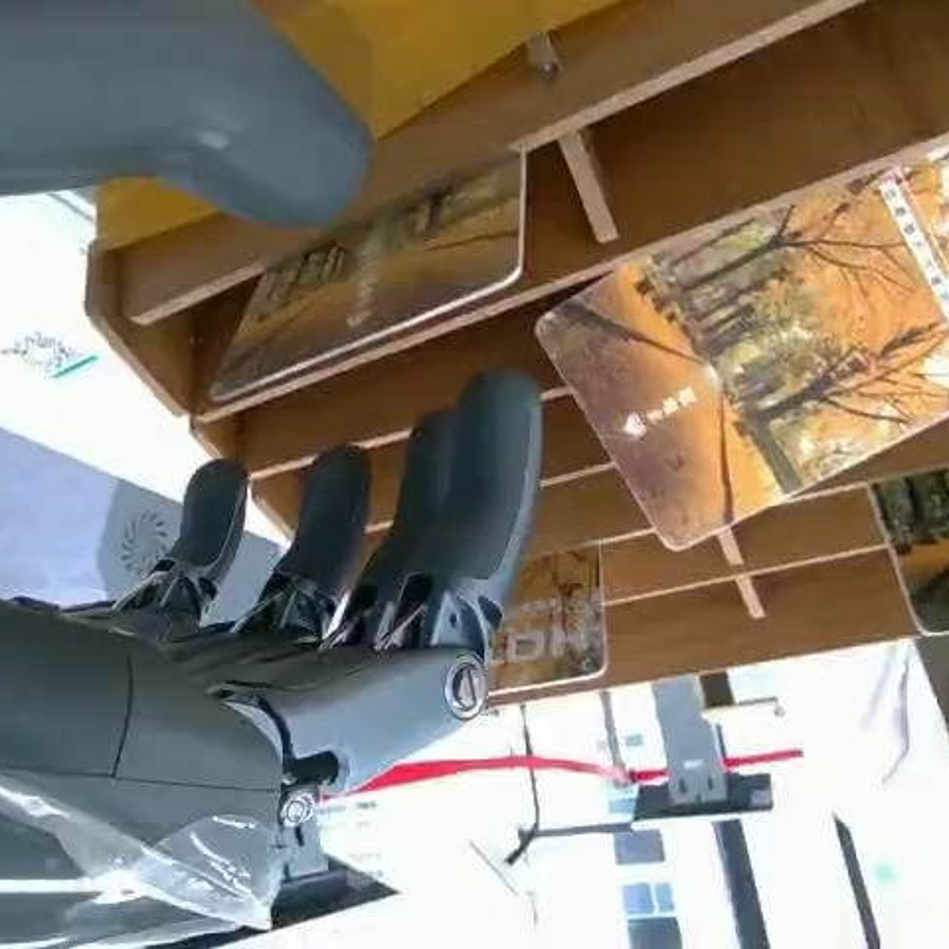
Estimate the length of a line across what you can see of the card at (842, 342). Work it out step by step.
Physical span ≈ 4.7 cm
Endpoints: (777, 208), (891, 443)
Apparent span = √((891 - 777)² + (443 - 208)²) = 261 px
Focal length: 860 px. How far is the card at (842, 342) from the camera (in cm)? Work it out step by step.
Distance = focal length × physical span / apparent span = 860 × 4.7 / 261 = 15.5 cm
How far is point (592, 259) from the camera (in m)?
0.155
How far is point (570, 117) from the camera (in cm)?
13.7
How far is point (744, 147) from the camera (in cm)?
14.8
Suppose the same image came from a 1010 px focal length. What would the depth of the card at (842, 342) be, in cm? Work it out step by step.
Distance = focal length × physical span / apparent span = 1010 × 4.7 / 261 = 18.2 cm
